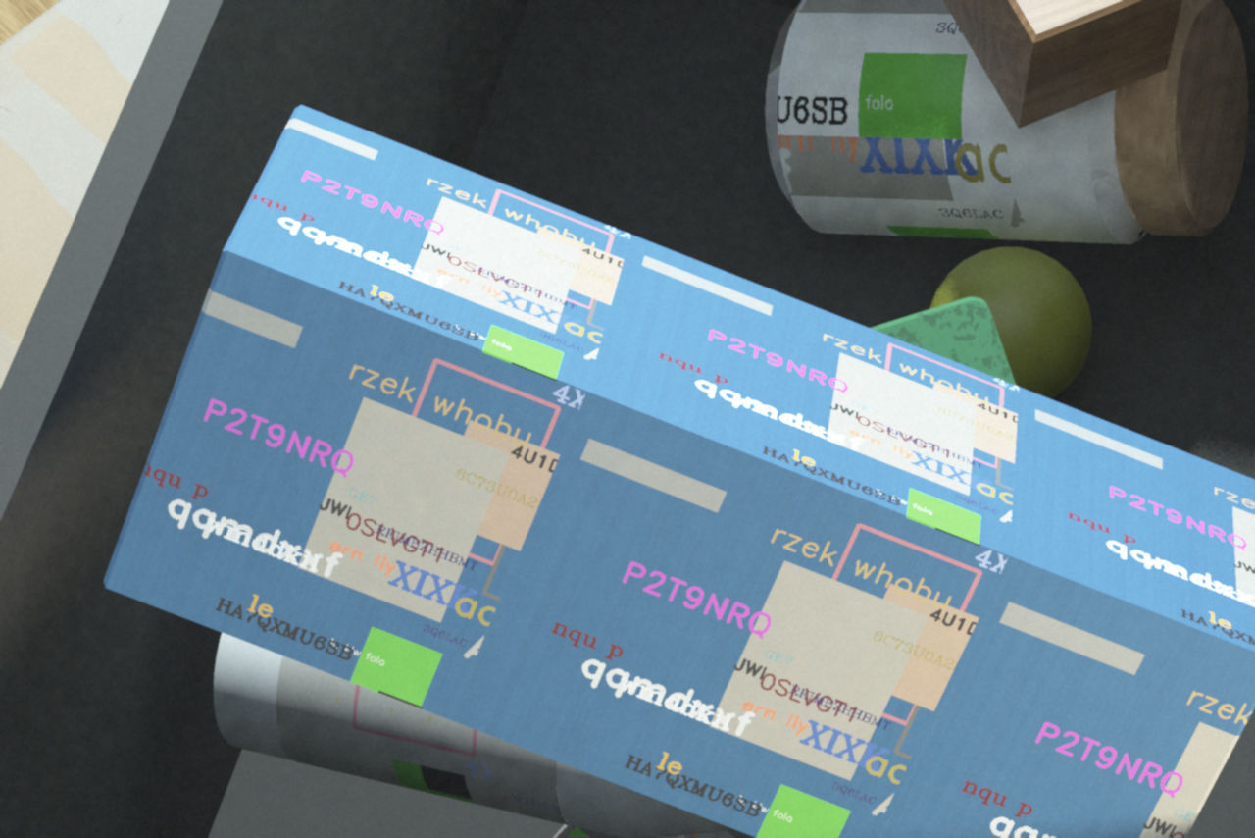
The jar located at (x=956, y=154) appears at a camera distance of 95.4 centimeters.
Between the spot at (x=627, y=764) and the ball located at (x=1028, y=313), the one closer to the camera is the spot at (x=627, y=764).
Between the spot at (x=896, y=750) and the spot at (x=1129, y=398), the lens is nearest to the spot at (x=896, y=750).
